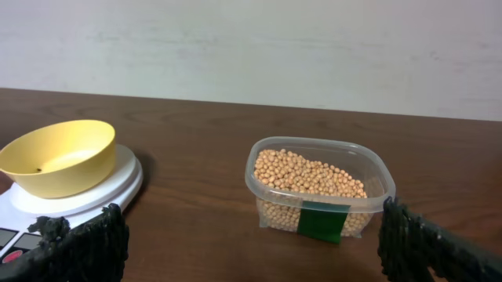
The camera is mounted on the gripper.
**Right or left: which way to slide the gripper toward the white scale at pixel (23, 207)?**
left

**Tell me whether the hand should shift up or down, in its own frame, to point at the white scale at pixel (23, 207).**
down

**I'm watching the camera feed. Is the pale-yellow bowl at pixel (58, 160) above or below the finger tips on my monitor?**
above

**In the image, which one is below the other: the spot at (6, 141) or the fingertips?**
the fingertips

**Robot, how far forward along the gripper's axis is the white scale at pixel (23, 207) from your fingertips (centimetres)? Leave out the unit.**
14.9

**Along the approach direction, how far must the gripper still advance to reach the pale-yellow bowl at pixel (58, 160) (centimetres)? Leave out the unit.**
20.9

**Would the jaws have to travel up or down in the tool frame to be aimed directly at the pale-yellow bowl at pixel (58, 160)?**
down

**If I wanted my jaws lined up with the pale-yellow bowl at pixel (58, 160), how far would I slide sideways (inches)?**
9.6 to the left

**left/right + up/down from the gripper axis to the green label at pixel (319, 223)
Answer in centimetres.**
7.3 to the right; 11.9 down

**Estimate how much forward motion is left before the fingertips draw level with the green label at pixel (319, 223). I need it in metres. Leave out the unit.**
0.134

